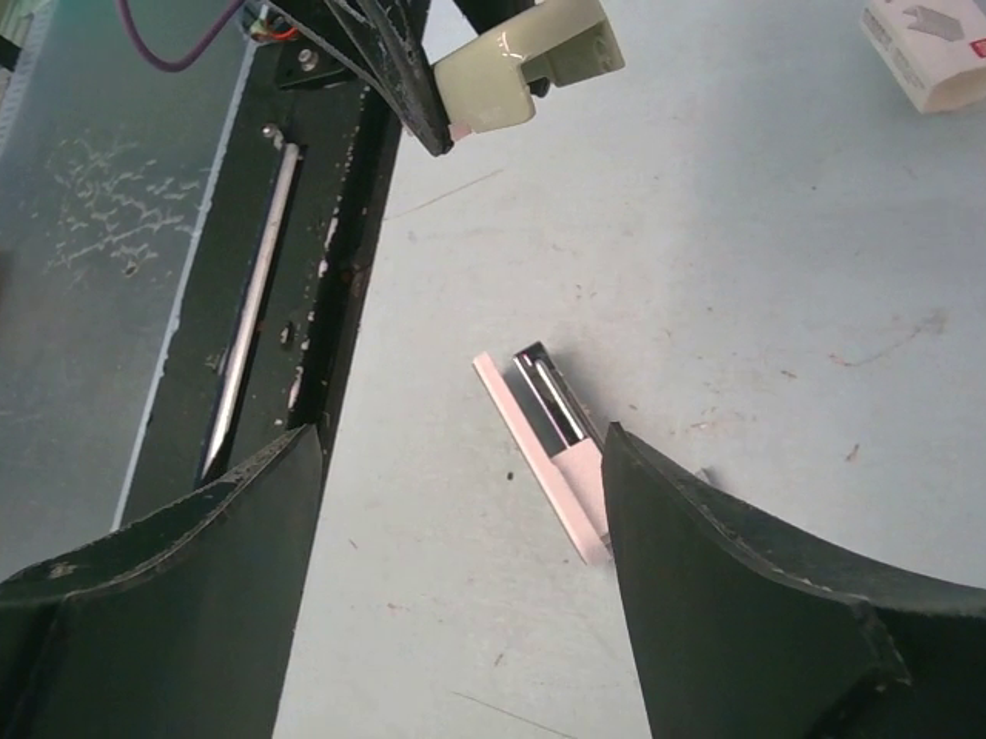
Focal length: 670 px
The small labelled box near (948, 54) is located 10 in from the end effector's fingertips.
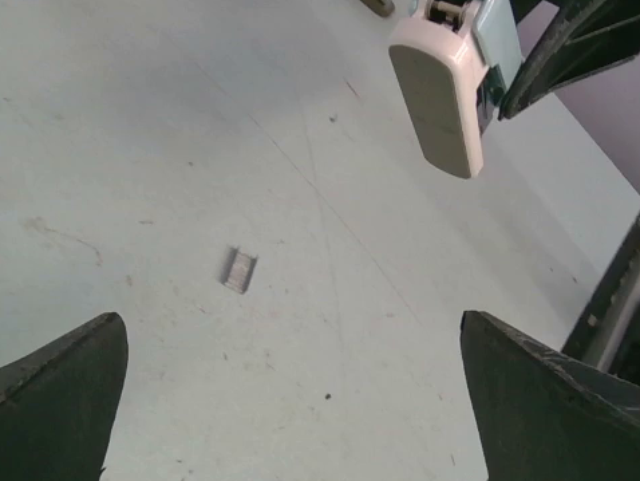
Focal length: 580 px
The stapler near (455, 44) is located 4 in from the end effector's fingertips.
